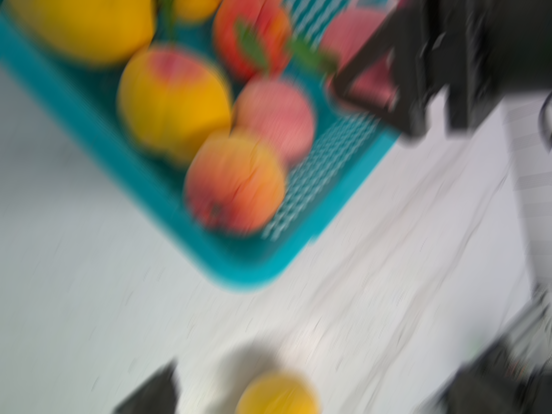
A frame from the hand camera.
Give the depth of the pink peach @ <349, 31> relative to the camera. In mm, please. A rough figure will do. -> 201 millimetres
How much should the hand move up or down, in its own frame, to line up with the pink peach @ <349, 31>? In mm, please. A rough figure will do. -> 113 millimetres up
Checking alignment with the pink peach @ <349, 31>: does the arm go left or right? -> Right
